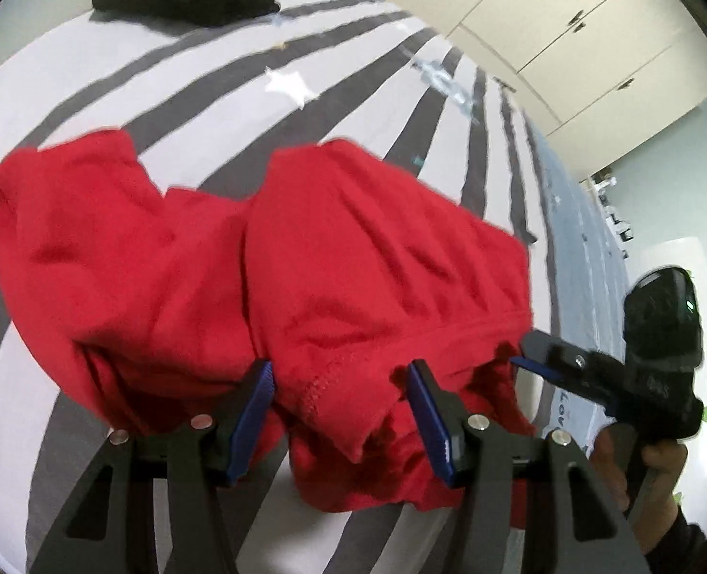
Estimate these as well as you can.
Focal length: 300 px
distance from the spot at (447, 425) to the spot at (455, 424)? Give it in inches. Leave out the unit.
0.1
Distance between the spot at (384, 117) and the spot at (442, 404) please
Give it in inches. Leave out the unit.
14.6
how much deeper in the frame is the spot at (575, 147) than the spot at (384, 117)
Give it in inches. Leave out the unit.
31.9
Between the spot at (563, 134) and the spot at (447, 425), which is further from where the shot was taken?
spot at (563, 134)
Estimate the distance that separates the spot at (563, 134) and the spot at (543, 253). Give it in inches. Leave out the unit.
51.8
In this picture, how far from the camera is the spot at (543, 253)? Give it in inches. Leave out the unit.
17.5
